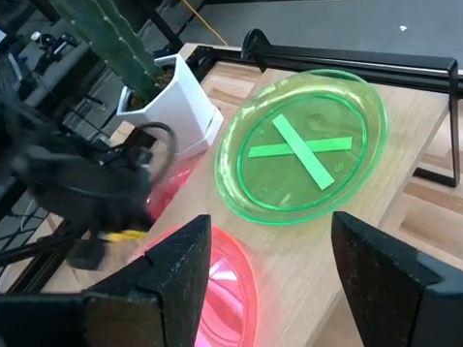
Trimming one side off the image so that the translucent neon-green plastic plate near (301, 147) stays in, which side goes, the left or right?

left

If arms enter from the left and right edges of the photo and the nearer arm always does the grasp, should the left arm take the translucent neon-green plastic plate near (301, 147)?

no

